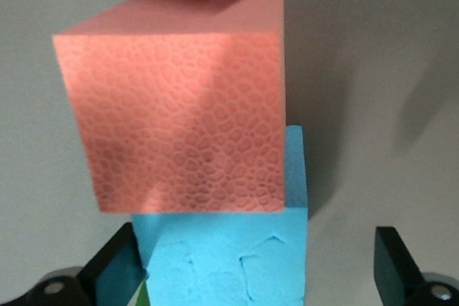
move to the orange block at (173, 79) in tool frame (inches) = left by 0.8; up by 2.9; back by 2.1
measured fingertip distance to the light blue block at (226, 271) (inches) = 1.1
